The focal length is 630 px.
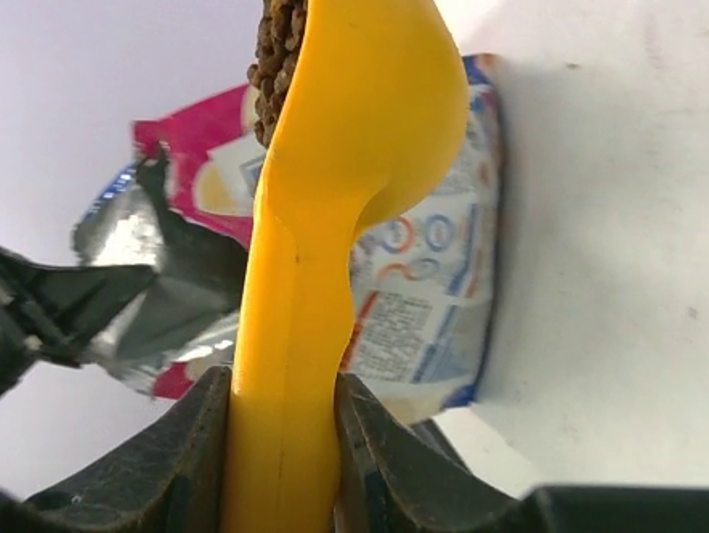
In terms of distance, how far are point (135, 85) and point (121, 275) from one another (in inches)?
17.08

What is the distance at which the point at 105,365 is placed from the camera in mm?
429

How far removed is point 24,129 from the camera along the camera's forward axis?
2.512 ft

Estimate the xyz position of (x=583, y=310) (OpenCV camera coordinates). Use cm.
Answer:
(14.1, 2.8, 40.4)

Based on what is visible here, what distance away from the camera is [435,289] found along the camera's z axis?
1.455 ft

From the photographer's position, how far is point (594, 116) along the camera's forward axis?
39.5 centimetres

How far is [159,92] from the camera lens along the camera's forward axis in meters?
0.79

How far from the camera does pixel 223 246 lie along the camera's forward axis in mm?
421

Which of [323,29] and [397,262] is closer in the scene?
[323,29]

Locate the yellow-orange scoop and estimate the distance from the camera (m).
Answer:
[331, 162], 0.134 m

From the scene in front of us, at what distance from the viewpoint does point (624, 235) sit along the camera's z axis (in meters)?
0.36

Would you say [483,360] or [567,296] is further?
[483,360]

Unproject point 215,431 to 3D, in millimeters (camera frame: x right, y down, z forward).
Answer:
(-24, 28, 105)

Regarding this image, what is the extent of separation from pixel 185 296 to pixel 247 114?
132 millimetres

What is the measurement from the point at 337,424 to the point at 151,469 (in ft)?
0.14

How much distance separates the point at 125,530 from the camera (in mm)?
50

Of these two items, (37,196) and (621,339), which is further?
(37,196)
